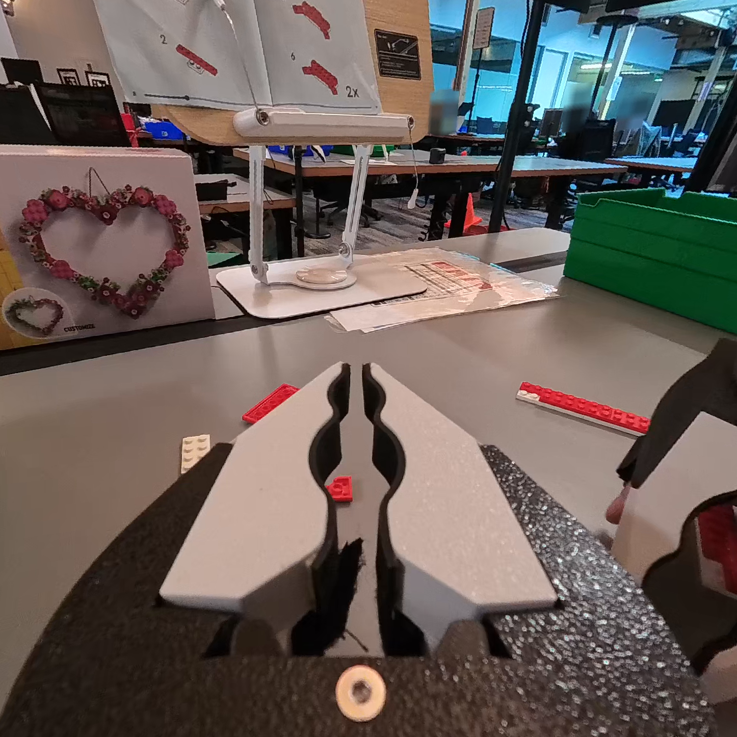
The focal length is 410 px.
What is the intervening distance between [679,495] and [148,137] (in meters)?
3.999

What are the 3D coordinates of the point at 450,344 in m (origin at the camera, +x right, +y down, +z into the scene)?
(0.076, -0.020, 0.396)

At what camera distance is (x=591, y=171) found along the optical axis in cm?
262.9

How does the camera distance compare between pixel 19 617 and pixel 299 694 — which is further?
pixel 19 617

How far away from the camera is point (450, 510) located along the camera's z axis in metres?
0.077

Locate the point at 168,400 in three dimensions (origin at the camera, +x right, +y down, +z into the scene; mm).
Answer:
(-145, 25, 289)

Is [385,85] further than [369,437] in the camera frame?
Yes

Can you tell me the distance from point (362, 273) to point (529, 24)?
1.588 feet

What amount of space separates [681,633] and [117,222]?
1.434 feet

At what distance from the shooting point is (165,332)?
1.246ft

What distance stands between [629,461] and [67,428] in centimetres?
32.8

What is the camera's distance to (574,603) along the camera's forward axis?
0.201 feet

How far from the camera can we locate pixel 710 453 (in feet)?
0.529

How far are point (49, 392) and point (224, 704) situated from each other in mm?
323

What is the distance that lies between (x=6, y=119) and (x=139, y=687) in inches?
108.68

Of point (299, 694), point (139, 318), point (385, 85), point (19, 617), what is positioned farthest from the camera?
point (385, 85)

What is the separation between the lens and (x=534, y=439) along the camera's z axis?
0.279 metres

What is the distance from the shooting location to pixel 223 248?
3.523 metres

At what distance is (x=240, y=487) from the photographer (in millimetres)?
81

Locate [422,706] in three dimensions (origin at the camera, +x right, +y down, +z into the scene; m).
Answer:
(0.006, 0.040, 0.045)

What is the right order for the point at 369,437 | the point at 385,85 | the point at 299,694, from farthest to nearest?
1. the point at 385,85
2. the point at 369,437
3. the point at 299,694

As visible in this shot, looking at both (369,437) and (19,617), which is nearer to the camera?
(19,617)

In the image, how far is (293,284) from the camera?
1.609 ft
